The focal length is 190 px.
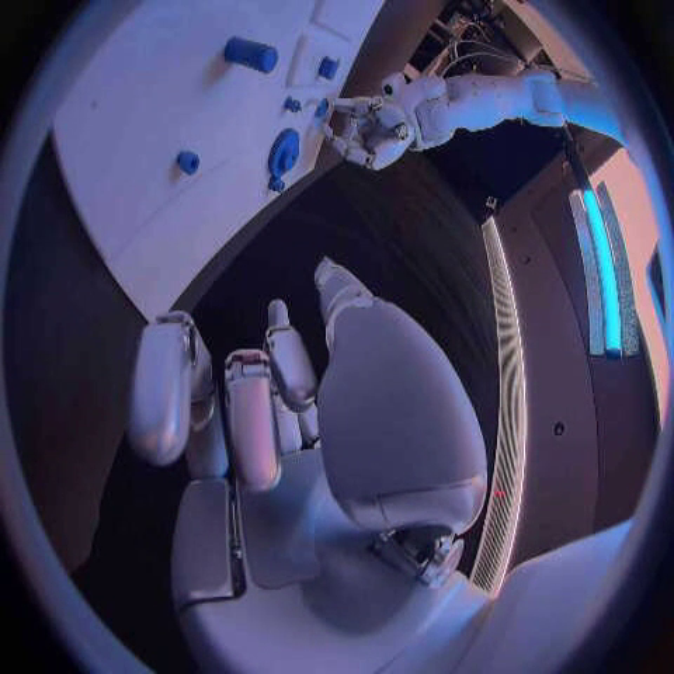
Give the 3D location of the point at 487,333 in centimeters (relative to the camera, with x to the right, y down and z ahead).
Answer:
(145.1, -2.2, 141.5)

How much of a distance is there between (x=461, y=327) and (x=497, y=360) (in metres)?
0.726

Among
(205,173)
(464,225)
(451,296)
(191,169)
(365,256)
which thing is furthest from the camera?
(464,225)

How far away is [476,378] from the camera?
1.184 meters

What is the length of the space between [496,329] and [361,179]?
176.8 cm

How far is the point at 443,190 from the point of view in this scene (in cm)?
174.6

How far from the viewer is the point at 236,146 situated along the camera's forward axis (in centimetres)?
14.1

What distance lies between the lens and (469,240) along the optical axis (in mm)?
1709

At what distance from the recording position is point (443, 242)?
4.537 ft

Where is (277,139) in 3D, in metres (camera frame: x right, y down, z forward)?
(-0.072, -0.207, 0.192)

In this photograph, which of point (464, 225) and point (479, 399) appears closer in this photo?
point (479, 399)

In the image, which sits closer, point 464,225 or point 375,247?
point 375,247

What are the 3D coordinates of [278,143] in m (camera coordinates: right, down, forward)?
(-0.069, -0.202, 0.194)

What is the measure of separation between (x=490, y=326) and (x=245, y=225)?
2089 millimetres

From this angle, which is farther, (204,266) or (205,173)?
(204,266)

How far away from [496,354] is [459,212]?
1397mm

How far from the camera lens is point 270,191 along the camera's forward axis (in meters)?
0.264

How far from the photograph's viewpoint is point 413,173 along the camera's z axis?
150.7 cm

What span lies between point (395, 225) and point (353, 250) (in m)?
0.443

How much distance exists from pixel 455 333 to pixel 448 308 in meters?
0.150

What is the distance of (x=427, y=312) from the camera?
1069mm

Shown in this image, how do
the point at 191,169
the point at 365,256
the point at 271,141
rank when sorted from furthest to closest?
the point at 365,256 → the point at 271,141 → the point at 191,169

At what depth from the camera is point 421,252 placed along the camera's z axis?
1192 mm
